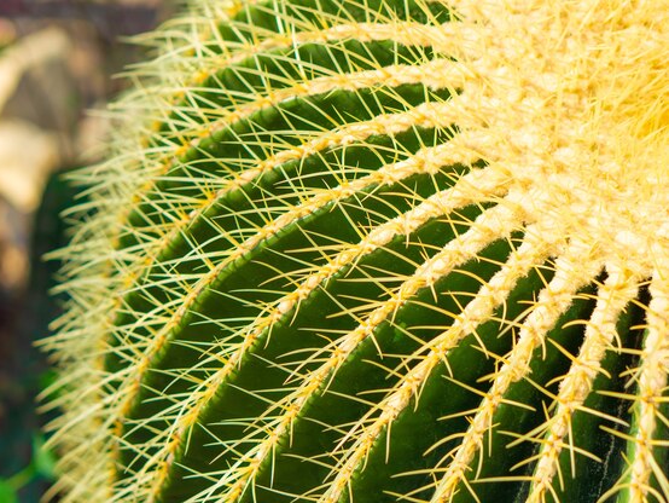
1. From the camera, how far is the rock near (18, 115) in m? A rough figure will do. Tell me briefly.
The estimated depth of the rock near (18, 115) from the camera is 1.7 meters.
